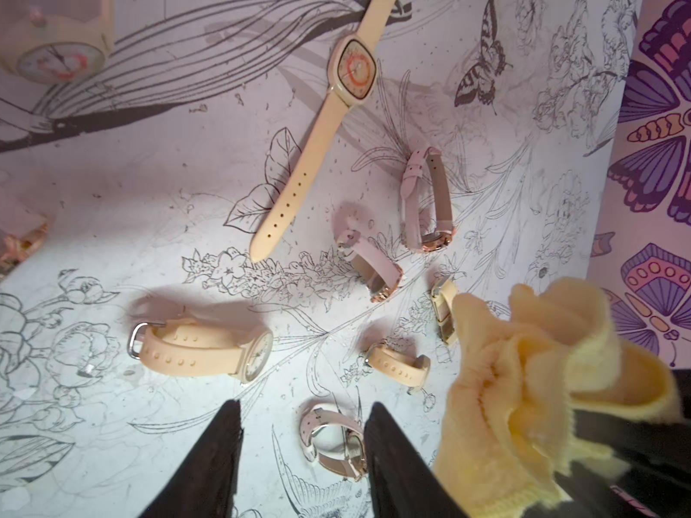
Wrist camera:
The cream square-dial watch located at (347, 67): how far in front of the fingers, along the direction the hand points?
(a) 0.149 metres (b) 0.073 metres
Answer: (a) 0.149 metres
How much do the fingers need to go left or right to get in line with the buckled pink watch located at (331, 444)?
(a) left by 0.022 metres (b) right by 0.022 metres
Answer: (b) right by 0.022 metres
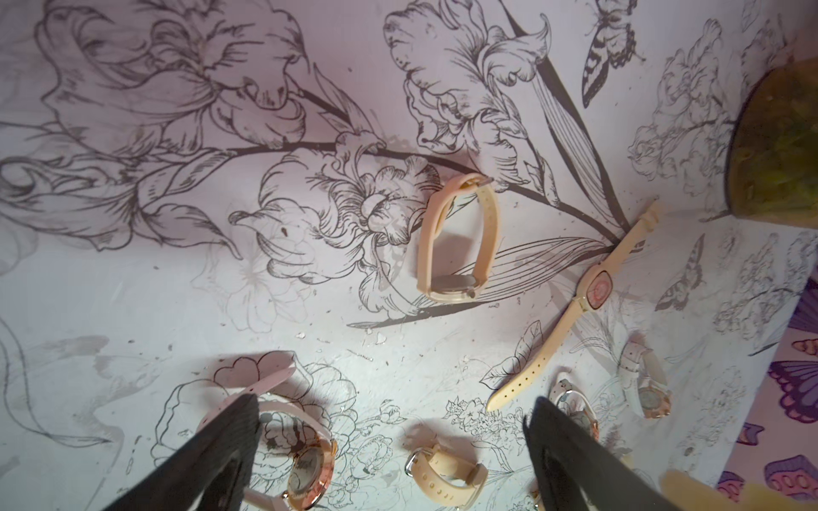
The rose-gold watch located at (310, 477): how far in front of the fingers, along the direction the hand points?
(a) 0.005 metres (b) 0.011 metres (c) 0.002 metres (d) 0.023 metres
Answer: (d) 0.023 metres
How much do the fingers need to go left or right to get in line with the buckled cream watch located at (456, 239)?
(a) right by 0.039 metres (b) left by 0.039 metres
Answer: (a) right by 0.039 metres
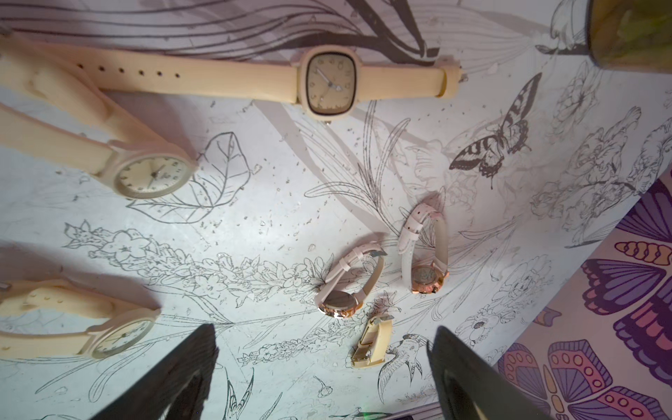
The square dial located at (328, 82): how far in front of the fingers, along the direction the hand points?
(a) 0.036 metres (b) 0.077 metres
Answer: (b) 0.077 metres
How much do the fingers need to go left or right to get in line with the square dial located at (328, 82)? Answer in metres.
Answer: Right by 0.002 metres.
